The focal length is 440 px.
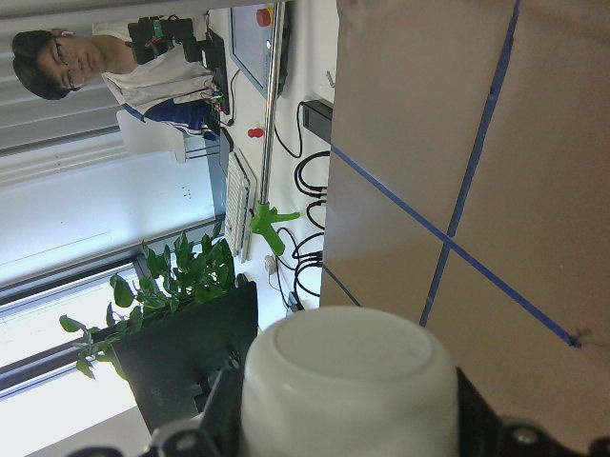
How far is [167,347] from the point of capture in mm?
953

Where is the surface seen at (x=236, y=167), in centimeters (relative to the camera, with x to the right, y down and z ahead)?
(-19.0, -16.6, 119.8)

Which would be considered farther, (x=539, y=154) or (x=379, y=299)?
(x=379, y=299)

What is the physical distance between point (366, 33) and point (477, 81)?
0.16 metres

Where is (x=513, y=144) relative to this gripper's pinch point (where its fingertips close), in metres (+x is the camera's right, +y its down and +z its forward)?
(0.167, -0.131, 0.224)

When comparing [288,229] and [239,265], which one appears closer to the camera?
[288,229]

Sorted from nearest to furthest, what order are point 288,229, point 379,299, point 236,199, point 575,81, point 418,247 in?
point 575,81, point 418,247, point 379,299, point 288,229, point 236,199

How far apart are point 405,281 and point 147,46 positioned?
2.869 ft

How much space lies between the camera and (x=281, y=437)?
10.3 centimetres

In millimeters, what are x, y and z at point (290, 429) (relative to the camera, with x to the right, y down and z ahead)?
(-4, 46, 101)

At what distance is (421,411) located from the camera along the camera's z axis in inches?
4.04

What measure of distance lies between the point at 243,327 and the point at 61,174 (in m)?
2.86

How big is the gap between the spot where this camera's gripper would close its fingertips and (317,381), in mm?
62

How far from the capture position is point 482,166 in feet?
1.38

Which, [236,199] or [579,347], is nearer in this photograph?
[579,347]

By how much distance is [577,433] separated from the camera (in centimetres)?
42.1

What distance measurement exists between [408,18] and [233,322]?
2.569 ft

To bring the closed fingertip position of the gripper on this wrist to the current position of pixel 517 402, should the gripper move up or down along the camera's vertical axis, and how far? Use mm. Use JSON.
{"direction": "down", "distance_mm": 131}

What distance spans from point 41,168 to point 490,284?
3500mm

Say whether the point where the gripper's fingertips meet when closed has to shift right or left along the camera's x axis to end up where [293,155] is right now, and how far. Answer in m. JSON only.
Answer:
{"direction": "left", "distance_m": 0.041}

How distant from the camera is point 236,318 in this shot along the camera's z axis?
1.03m

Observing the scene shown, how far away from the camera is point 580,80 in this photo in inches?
12.51

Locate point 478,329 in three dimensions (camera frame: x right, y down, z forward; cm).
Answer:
(19.2, 11.3, 49.5)

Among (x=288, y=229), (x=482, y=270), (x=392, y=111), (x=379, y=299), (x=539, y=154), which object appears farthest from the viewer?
(x=288, y=229)

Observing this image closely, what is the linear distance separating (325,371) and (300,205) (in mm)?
861

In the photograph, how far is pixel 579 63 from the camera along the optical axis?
0.32 metres

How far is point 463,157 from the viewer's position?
0.44m
